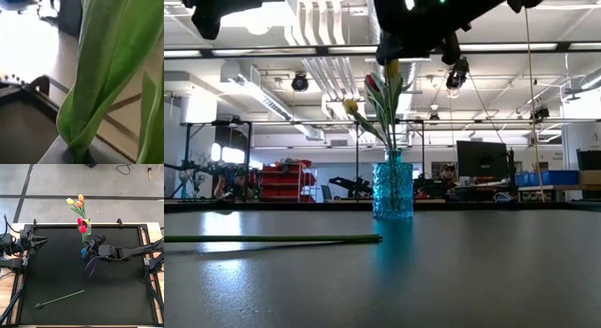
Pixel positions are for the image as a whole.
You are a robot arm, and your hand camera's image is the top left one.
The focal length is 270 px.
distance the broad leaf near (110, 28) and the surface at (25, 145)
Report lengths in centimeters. 42.8
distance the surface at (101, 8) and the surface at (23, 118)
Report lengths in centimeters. 49.3
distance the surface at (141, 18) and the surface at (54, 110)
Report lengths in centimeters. 47.9
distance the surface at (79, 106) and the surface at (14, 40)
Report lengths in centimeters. 336.3
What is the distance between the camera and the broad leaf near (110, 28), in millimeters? 87
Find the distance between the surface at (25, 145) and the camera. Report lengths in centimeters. 47.9
